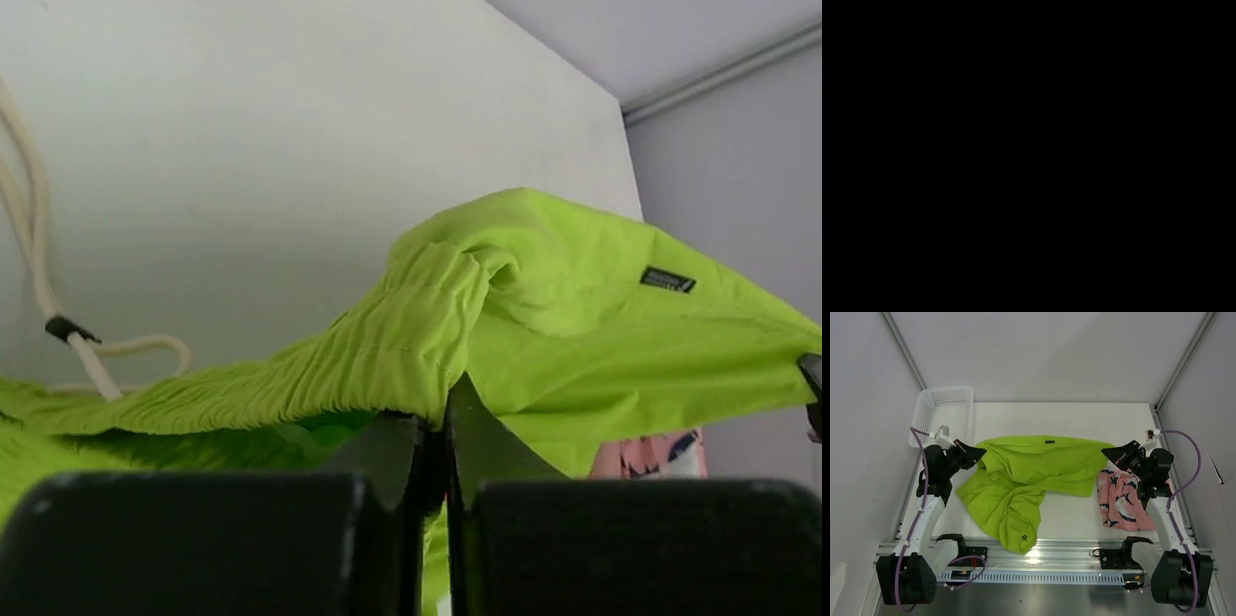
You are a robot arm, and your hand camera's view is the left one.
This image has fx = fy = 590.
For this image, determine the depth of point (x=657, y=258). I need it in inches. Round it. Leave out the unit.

12

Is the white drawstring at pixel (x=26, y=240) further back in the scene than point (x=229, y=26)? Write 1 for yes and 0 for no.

0

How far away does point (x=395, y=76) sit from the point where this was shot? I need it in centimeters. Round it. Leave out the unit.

51

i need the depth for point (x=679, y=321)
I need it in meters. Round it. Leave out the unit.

0.34

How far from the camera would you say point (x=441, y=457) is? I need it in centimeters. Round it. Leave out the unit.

9

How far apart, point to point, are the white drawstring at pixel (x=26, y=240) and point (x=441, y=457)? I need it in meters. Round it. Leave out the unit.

0.27

